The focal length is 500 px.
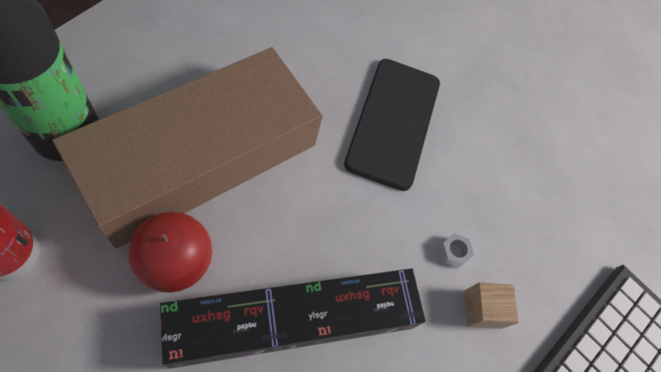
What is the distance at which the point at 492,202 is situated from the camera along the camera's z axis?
1.613 ft

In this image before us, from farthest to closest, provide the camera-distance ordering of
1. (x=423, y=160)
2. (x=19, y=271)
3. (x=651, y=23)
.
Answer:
(x=651, y=23) > (x=423, y=160) > (x=19, y=271)

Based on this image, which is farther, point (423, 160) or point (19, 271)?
point (423, 160)

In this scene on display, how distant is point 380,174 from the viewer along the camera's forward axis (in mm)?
476

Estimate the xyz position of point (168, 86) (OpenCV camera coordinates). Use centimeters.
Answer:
(-15.8, -9.7, 48.9)

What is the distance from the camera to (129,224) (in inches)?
15.48

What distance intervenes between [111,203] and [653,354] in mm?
468

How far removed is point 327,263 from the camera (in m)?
0.44

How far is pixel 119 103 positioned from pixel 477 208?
14.06 inches

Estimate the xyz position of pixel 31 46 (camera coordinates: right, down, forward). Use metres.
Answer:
(-0.194, -0.090, 0.325)

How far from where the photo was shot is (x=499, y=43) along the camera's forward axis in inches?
22.85

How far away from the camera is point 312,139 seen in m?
0.47

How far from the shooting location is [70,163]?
0.38 metres

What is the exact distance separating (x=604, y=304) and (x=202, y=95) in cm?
40.1

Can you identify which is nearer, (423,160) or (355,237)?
(355,237)

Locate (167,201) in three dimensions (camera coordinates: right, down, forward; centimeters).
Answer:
(-13.0, 1.3, 40.0)

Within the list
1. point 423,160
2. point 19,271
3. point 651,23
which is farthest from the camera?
point 651,23

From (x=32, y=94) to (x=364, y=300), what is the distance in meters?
0.29

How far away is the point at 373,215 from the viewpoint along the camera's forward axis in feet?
1.53

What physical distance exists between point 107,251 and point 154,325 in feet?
0.25

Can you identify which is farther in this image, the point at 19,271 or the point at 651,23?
the point at 651,23

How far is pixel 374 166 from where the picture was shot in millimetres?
479

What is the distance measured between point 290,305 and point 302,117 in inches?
6.23
